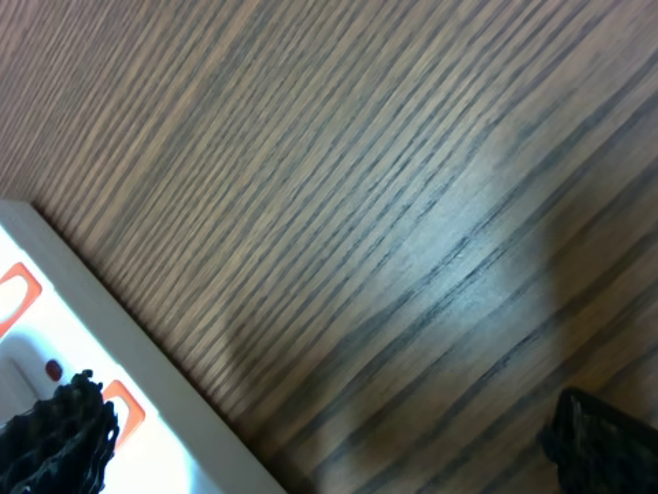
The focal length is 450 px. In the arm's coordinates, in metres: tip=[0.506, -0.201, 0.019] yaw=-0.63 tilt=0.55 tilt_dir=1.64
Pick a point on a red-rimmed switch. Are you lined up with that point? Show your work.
Red-rimmed switch: at (15, 292)
Going straight down, the gripper lands at: (373, 375)
Error right in the image ≈ -0.111 m
Error up in the image ≈ 0.018 m
Image right, in the arm's axes = (cos(yaw), sin(yaw)) = (cos(-0.63), sin(-0.63)) = (0.808, -0.589)
Image up, in the arm's axes = (-sin(yaw), cos(yaw)) = (0.589, 0.808)
Move = error right × image right + error up × image up = -0.111 × (0.808, -0.589) + 0.018 × (0.589, 0.808) = (-0.079, 0.080) m
Goal = tip + move = (0.506, -0.201) + (-0.079, 0.080) = (0.427, -0.121) m
Distance to move = √((-0.079)² + 0.080²) = 0.112 m
Lined up (within 0.02 m)? 0.112 ≥ 0.02, so no
